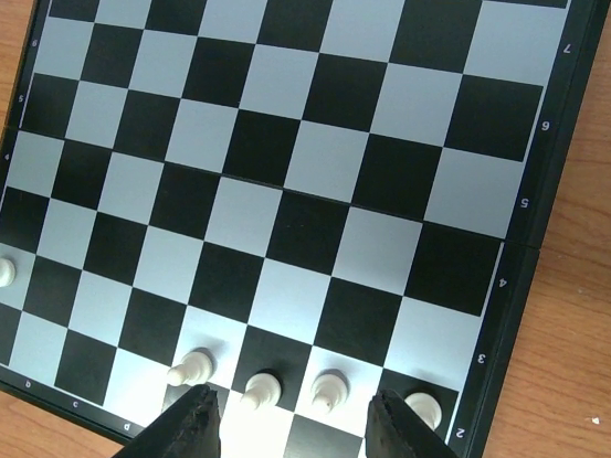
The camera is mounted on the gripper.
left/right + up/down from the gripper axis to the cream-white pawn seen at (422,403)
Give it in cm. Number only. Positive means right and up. [5.0, -5.9]
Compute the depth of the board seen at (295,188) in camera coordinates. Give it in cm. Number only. 19.6
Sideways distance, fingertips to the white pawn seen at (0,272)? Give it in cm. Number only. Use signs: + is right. -16.0
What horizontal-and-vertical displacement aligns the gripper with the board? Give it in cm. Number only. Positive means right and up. [-0.1, 1.0]
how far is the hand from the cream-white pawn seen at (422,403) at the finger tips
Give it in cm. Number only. 9.6
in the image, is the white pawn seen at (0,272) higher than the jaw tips yes
